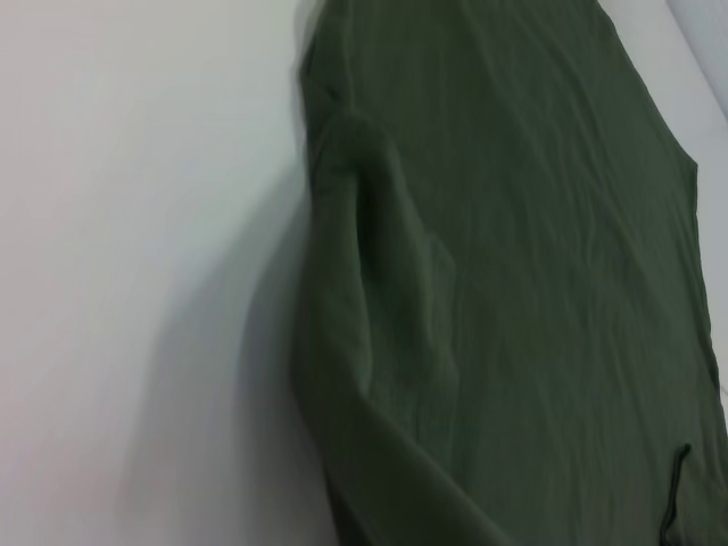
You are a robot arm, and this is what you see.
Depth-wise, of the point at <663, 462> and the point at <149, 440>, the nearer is the point at <149, 440>.
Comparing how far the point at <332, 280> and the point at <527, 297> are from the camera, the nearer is the point at <332, 280>.
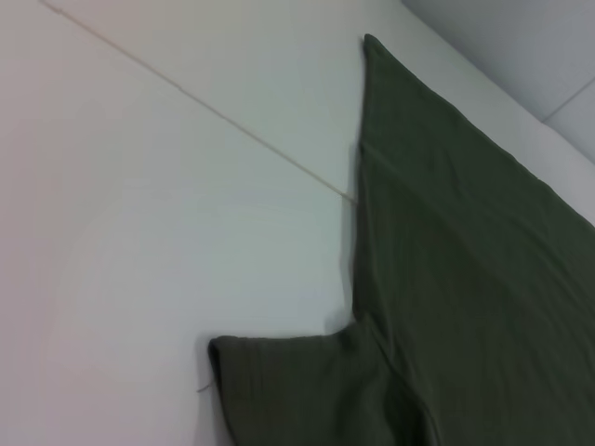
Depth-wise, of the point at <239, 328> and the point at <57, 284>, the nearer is the point at <57, 284>.
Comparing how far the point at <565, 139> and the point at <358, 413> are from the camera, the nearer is the point at <358, 413>.
